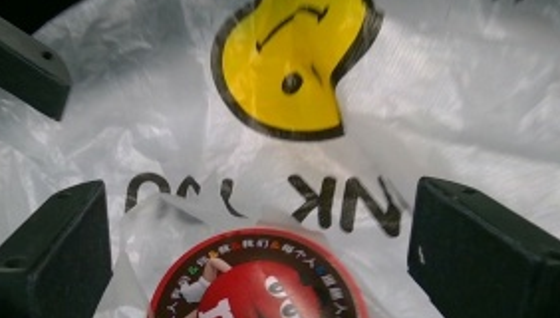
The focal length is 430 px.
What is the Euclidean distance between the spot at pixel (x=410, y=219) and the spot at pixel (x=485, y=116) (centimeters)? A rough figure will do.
The distance from the spot at pixel (x=410, y=219) to the spot at pixel (x=485, y=116) is 5 cm.
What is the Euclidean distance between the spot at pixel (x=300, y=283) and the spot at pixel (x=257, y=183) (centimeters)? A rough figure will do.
The distance from the spot at pixel (x=300, y=283) to the spot at pixel (x=257, y=183) is 8 cm.
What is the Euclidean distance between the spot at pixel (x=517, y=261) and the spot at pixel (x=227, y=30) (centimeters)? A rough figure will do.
The distance from the spot at pixel (x=517, y=261) to the spot at pixel (x=227, y=30) is 19 cm.
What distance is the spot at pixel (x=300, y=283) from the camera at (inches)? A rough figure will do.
Relative to the camera, the spot at pixel (x=300, y=283) sits at a depth of 5 in.
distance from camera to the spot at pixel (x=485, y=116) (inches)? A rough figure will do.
From the lens, the spot at pixel (x=485, y=116) is about 7 in away.
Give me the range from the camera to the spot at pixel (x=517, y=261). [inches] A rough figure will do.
The spot at pixel (x=517, y=261) is at a depth of 3 in.
